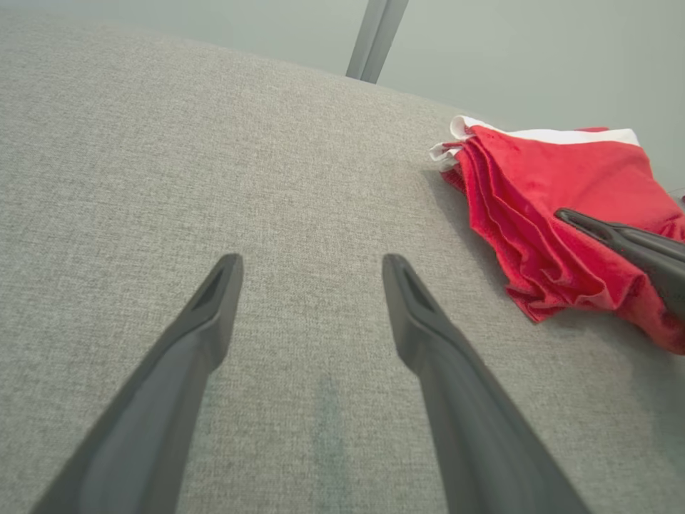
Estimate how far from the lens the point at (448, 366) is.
0.073 m

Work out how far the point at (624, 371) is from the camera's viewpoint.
0.205 m

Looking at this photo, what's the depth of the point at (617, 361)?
0.208 m

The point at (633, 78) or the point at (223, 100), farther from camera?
the point at (633, 78)

